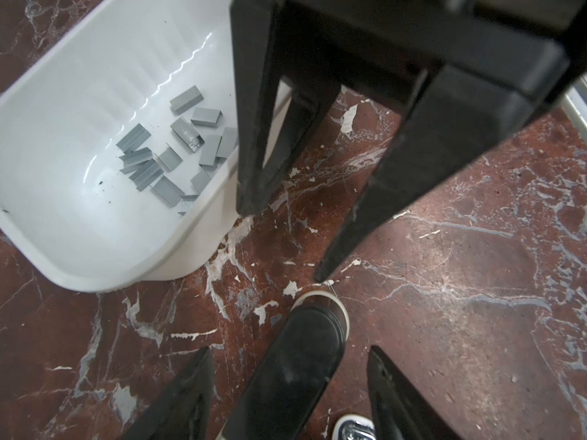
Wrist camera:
(1) If one arm comes in from the left edge of the photo and another from the right, which arm is farther from the white tray at pixel (53,198), right or left?
Solution: right
(2) If the arm on the image's left takes whichever of the two is further left, which does it take, the black-and-cream stapler at pixel (302,362) or the staples at pixel (167,160)?
Solution: the staples
(3) If the black-and-cream stapler at pixel (302,362) is dragged toward the staples at pixel (167,160), which side of the black-and-cream stapler at pixel (302,362) leads, right or left?
Solution: left
(4) Measuring in pixels up from the bottom edge of the photo, is the staples at pixel (167,160) at a greater height than the black-and-cream stapler at pixel (302,362)?
Solution: yes
(5) Towing the black-and-cream stapler at pixel (302,362) and the staples at pixel (167,160) away from the lens together, is the black-and-cream stapler at pixel (302,362) the trailing one?
Solution: yes
